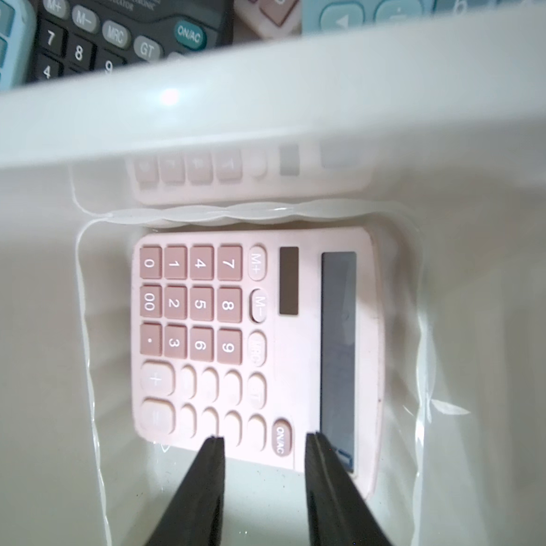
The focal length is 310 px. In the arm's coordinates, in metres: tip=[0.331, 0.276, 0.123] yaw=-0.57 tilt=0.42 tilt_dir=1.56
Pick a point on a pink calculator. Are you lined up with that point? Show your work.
Pink calculator: at (258, 318)
Where the gripper would land: (295, 363)
Offset right in the image ~ -0.020 m
Offset up in the image ~ 0.020 m
Image right, in the arm's axes = (cos(yaw), sin(yaw)) = (cos(-0.57), sin(-0.57)) = (0.842, -0.540)
Image up, in the arm's axes = (-sin(yaw), cos(yaw)) = (0.540, 0.842)
Move = offset right * image right + offset up * image up = -0.020 * (0.842, -0.540) + 0.020 * (0.540, 0.842) = (-0.006, 0.028) m
Target = tip + move = (0.331, 0.276) + (-0.006, 0.028) = (0.325, 0.304) m
Distance to move = sqrt((-0.006)**2 + 0.028**2) = 0.029 m
Lined up (within 0.02 m)? 0.029 >= 0.02, so no
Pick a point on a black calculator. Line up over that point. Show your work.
Black calculator: at (102, 36)
Where the gripper would land: (295, 363)
Offset right in the image ~ -0.113 m
Offset up in the image ~ 0.165 m
Image right, in the arm's axes = (cos(yaw), sin(yaw)) = (cos(-0.57), sin(-0.57)) = (0.842, -0.540)
Image up, in the arm's axes = (-sin(yaw), cos(yaw)) = (0.540, 0.842)
Move = offset right * image right + offset up * image up = -0.113 * (0.842, -0.540) + 0.165 * (0.540, 0.842) = (-0.006, 0.200) m
Target = tip + move = (0.331, 0.276) + (-0.006, 0.200) = (0.325, 0.476) m
Distance to move = sqrt((-0.006)**2 + 0.200**2) = 0.200 m
Lined up before the move (within 0.02 m)? 0.200 >= 0.02, so no
